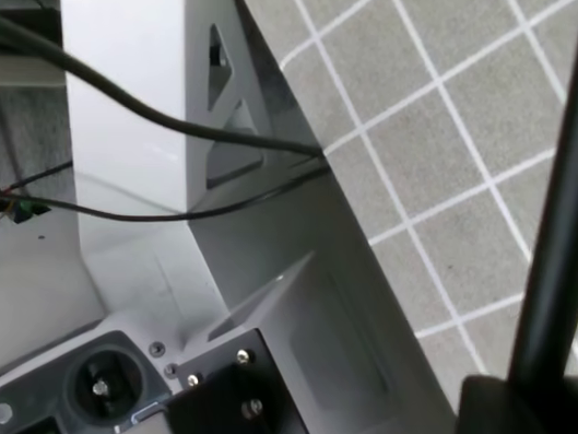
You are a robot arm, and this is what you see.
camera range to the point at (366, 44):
12 inches
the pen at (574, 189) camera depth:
3 inches
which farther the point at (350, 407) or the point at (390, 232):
The point at (350, 407)
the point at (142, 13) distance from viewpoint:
15 inches
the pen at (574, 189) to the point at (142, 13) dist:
14 inches
